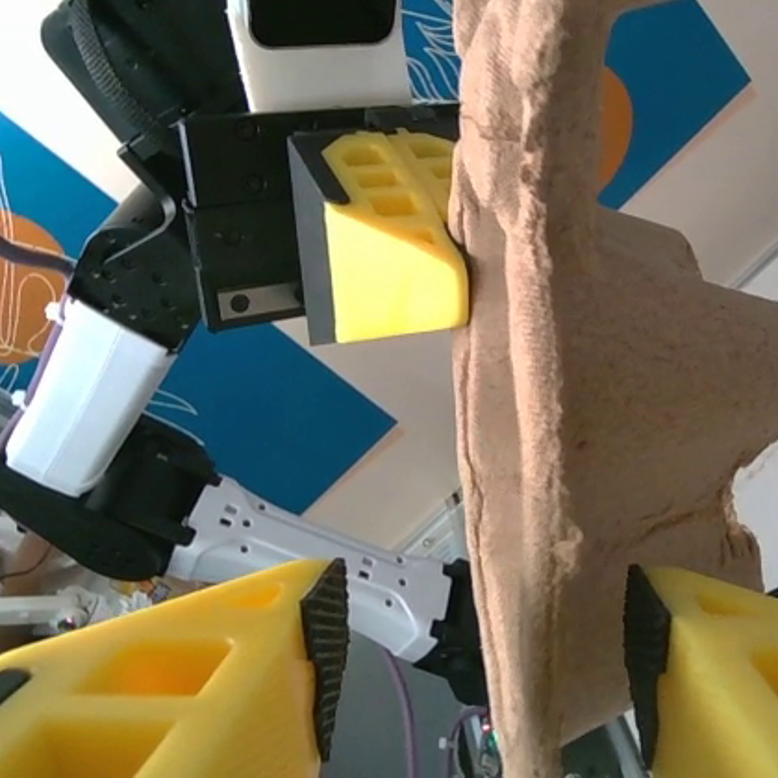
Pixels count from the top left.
Sideways move to line up with the carrier @ (591, 352), please. -> 12 millimeters right.
how much further does the gripper need to advance to be level with the carrier @ (591, 352) -> About 8 millimeters.
